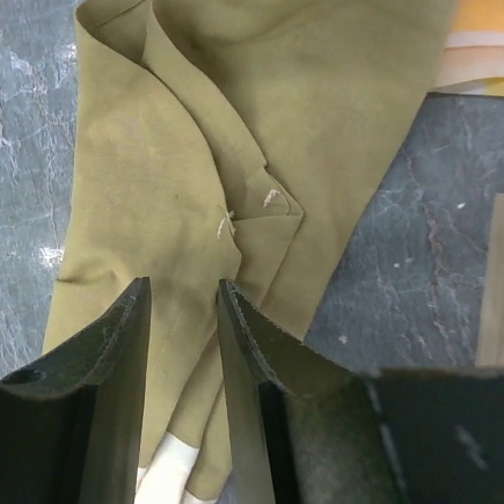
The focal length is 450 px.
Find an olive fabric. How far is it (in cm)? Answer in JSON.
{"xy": [253, 95], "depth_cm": 15.4}
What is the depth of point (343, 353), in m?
0.171
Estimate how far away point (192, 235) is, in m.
0.158
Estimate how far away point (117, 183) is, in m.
0.167
